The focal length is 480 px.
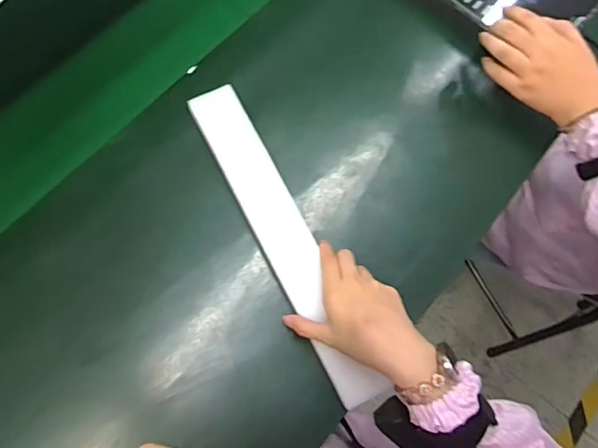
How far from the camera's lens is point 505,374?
1143 mm

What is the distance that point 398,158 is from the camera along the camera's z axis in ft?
1.885

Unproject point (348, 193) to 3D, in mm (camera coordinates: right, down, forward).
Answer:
(56, -35, 554)

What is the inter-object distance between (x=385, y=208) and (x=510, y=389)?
80.5 cm

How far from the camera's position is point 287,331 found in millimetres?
485

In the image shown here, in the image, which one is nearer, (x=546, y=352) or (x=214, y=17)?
(x=214, y=17)

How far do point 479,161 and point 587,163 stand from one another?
112 millimetres

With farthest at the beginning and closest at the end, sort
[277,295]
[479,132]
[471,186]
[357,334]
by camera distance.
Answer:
[479,132], [471,186], [277,295], [357,334]

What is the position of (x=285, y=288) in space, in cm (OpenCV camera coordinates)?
(-1.4, 6.6, 49.1)

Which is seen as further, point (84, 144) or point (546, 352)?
point (546, 352)

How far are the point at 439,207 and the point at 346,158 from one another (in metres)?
0.120

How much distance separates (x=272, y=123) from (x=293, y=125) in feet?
0.090

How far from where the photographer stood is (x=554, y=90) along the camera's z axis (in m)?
0.552

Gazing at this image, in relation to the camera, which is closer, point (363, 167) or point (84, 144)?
point (84, 144)

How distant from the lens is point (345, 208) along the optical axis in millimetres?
546

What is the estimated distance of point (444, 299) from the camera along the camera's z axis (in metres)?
1.195

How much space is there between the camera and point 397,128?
60.5cm

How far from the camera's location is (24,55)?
2.293ft

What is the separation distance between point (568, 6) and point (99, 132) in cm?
63.6

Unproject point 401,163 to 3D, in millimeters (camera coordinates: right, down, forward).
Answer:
(118, -71, 570)

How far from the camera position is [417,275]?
531mm

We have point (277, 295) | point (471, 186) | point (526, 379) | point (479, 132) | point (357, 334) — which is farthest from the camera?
point (526, 379)

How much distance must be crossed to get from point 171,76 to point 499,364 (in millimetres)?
985
